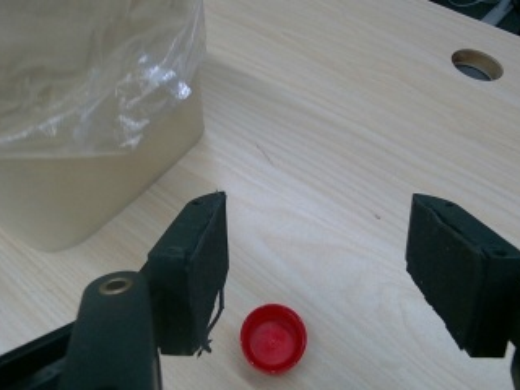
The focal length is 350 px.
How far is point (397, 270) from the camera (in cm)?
21.1
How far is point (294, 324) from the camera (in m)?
0.180
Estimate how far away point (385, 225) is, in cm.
22.8
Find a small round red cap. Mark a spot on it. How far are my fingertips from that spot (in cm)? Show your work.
Where the fingertips would meet: pixel (315, 215), depth ≈ 11.2 cm
Small round red cap: pixel (273, 338), depth ≈ 18.2 cm
Forward = object depth - fingertip depth = 18.2 - 11.2 = 7.0 cm
Right of the fingertips ≈ -1.6 cm
Down from the fingertips ≈ 6.8 cm
Total distance = √(forward² + right² + down²) = √(7.0² + (-1.6)² + 6.8²) = 9.9 cm
